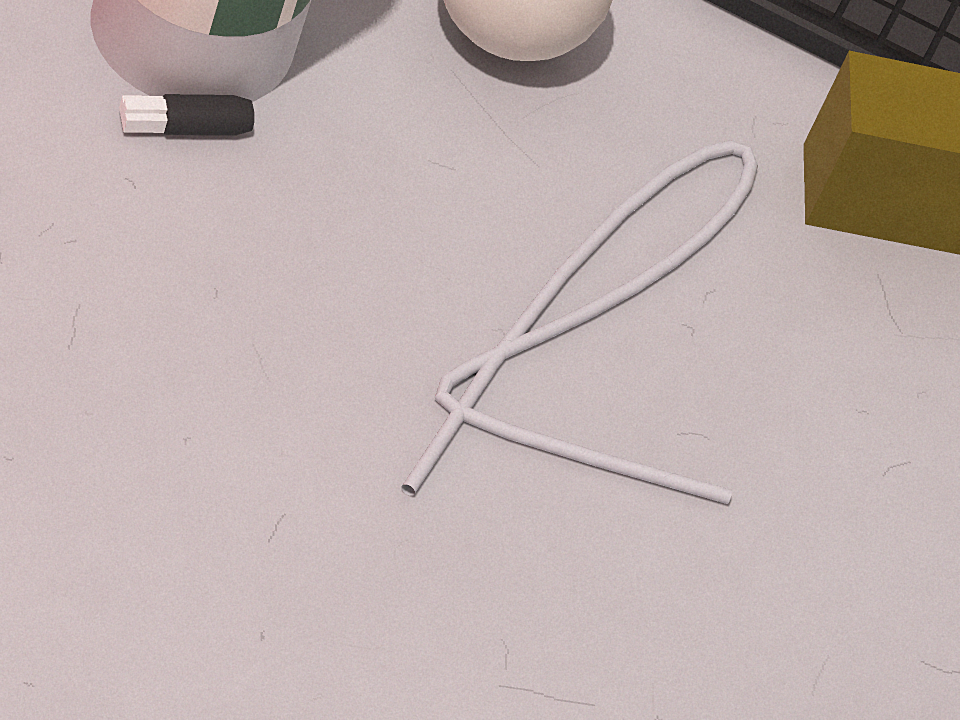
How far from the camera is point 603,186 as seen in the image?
137.2cm

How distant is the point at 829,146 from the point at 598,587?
0.211 metres

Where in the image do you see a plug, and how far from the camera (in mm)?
[187, 114], 1327 mm

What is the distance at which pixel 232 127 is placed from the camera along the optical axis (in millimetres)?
1333

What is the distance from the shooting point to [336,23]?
138.8 centimetres

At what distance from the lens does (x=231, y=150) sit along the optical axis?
4.388ft

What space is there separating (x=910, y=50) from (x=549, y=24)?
158 millimetres

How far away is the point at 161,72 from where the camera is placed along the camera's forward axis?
52.46 inches

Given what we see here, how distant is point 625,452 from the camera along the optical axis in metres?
1.299

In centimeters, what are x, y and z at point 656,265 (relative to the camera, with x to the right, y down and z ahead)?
(6.4, -3.4, 134.8)

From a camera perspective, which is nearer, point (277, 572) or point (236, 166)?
point (277, 572)

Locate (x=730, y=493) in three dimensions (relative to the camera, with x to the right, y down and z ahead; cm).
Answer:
(8.7, 4.6, 129.2)

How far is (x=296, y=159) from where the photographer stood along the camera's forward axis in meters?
1.342

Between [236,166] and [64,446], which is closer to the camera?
[64,446]

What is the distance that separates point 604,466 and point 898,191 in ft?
0.553

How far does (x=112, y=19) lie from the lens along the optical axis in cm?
133.4

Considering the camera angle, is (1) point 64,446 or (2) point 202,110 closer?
(1) point 64,446

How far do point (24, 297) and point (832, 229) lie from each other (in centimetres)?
31.0
